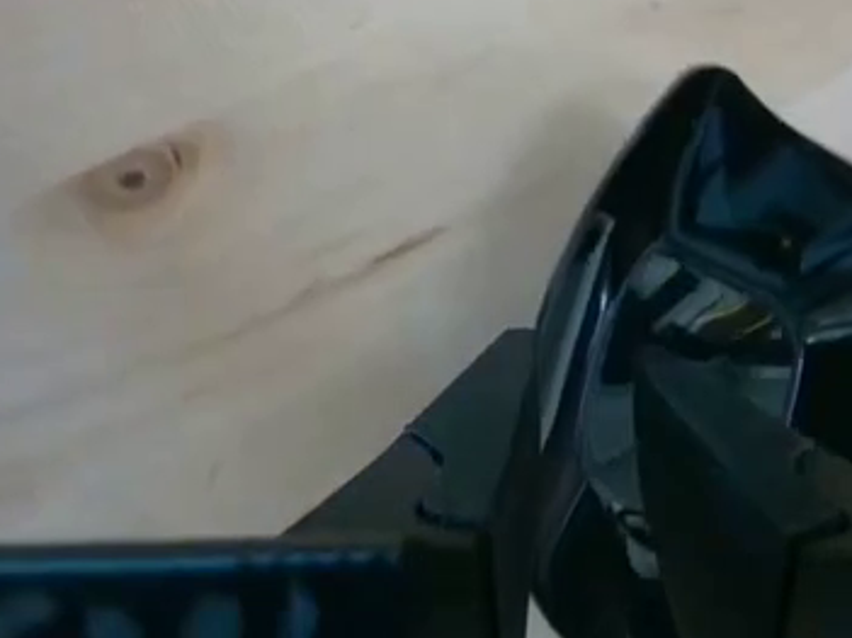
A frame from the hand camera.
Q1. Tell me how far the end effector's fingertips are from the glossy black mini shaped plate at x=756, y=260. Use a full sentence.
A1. The gap from the gripper tips to the glossy black mini shaped plate at x=756, y=260 is around 1.3 inches.

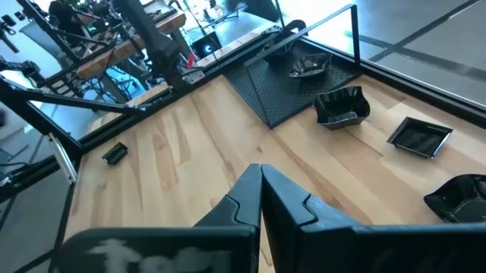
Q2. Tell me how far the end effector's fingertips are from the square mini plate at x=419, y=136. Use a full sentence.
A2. The gap from the gripper tips to the square mini plate at x=419, y=136 is around 14.4 inches.

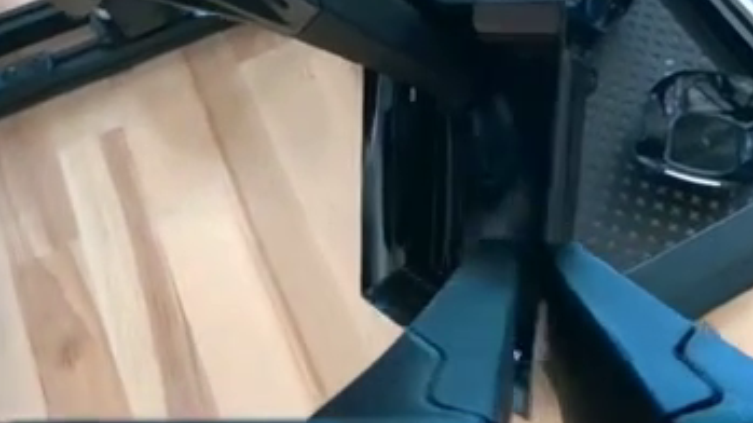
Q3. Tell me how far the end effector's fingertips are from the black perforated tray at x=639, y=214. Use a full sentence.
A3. The gap from the gripper tips to the black perforated tray at x=639, y=214 is around 13.6 inches.

